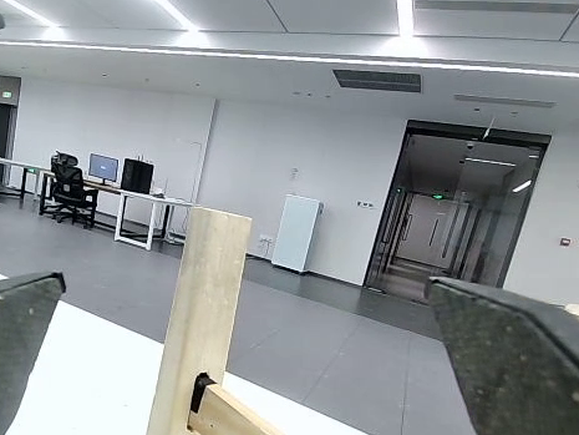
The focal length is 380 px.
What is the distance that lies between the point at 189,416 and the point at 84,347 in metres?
0.355

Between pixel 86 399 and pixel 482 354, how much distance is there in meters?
0.414

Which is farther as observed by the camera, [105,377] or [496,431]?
[105,377]

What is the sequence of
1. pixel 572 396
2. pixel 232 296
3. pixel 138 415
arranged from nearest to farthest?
pixel 572 396
pixel 232 296
pixel 138 415

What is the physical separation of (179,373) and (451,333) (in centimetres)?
15.6

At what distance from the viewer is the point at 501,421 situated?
6.8cm

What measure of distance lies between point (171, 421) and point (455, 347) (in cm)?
16.8

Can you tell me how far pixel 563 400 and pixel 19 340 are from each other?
96 mm

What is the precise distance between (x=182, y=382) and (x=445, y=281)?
0.521 feet

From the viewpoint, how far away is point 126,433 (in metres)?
0.327

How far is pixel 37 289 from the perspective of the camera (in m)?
0.077

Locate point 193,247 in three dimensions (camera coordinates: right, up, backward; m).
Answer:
(-0.053, -0.016, -0.203)

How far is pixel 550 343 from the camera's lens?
0.060 m

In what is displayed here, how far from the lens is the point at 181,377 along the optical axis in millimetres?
194

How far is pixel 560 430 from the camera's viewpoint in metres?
0.056

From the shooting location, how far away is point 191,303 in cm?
19.9

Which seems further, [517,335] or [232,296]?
[232,296]

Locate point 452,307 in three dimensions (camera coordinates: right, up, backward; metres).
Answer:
(0.036, -0.020, -0.086)

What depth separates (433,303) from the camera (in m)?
0.094

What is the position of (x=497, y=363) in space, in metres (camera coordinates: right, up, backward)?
(0.037, -0.027, -0.071)

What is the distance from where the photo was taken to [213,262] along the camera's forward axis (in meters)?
0.205

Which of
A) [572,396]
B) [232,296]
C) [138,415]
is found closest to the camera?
[572,396]
